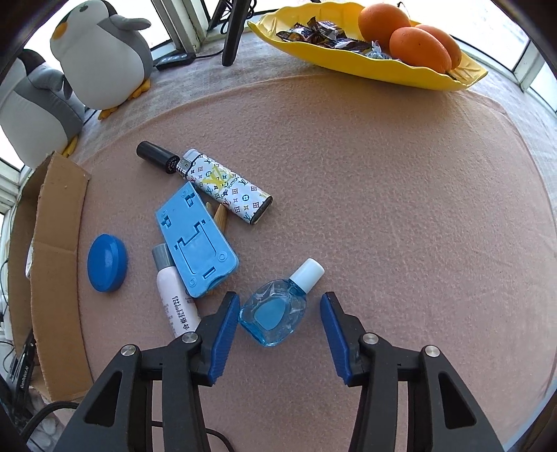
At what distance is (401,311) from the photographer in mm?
119

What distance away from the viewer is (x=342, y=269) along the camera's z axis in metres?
0.129

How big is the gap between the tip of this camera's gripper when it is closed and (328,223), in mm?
58

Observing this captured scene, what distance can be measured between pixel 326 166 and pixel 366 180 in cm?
3.0

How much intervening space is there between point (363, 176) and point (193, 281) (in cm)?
13.2

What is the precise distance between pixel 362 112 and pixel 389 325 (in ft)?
0.559

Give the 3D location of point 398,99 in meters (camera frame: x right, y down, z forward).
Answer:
(0.118, -0.142, 0.155)

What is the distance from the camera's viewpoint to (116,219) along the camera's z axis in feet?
0.511

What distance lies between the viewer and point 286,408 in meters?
0.112

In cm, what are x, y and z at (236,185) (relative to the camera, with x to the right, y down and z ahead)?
(-2.8, -3.7, 13.6)

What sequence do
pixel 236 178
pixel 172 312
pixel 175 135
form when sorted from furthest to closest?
pixel 175 135 → pixel 236 178 → pixel 172 312

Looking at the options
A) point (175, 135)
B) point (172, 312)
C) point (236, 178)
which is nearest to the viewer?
point (172, 312)

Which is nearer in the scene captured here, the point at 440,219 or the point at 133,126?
the point at 440,219

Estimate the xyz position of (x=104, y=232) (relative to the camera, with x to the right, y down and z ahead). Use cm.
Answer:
(-16.6, -0.9, 15.5)

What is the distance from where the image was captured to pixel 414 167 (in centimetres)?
13.8

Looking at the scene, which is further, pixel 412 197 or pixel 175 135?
pixel 175 135

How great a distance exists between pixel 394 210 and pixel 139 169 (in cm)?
22.0

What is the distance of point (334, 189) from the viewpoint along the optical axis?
0.460 ft

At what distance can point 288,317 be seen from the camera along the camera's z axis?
0.365 feet

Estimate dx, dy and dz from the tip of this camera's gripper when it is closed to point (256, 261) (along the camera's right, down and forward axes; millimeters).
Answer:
(-16, -24, 6)

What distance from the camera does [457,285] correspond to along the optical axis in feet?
0.380

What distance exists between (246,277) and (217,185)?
64 mm

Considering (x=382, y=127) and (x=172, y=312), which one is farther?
(x=382, y=127)

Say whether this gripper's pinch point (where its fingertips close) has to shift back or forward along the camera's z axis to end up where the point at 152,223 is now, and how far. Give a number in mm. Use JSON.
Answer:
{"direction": "forward", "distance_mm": 21}

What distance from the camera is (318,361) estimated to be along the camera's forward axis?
0.118 metres

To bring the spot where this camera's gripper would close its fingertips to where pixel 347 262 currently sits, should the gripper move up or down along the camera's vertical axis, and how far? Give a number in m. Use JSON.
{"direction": "up", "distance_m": 0.024}

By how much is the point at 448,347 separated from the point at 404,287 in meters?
0.066
